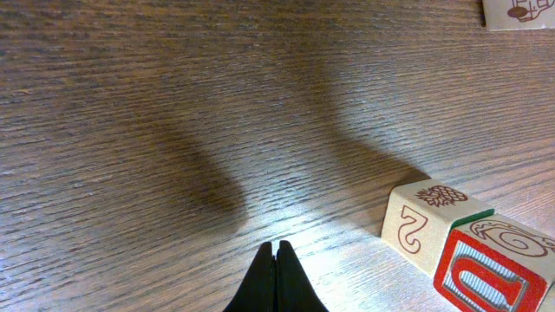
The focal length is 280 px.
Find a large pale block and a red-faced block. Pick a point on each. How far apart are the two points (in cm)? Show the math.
Large pale block: pixel (430, 208), depth ≈ 11.7 cm
Red-faced block: pixel (494, 276), depth ≈ 9.4 cm
Gap across the image ≈ 2.1 cm
Depth gap = 11.7 - 9.4 = 2.3 cm
Distance = √(gap across the image² + depth gap²) = √(2.1² + 2.3²) = 3.1 cm
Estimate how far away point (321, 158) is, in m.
0.11
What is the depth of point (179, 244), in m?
0.10
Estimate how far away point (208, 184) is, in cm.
9.2
